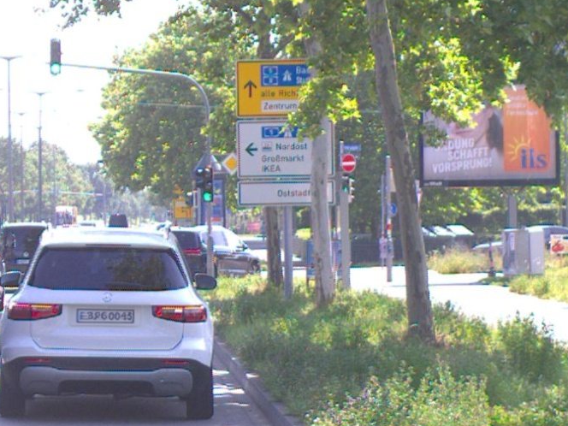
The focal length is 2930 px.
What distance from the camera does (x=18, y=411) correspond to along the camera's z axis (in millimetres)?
25618

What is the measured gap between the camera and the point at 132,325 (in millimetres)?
23792

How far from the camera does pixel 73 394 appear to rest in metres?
24.0

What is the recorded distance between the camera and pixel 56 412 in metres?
25.2

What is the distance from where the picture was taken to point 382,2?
36.2 m

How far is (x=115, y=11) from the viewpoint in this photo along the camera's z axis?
6171cm

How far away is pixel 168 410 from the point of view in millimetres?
25980
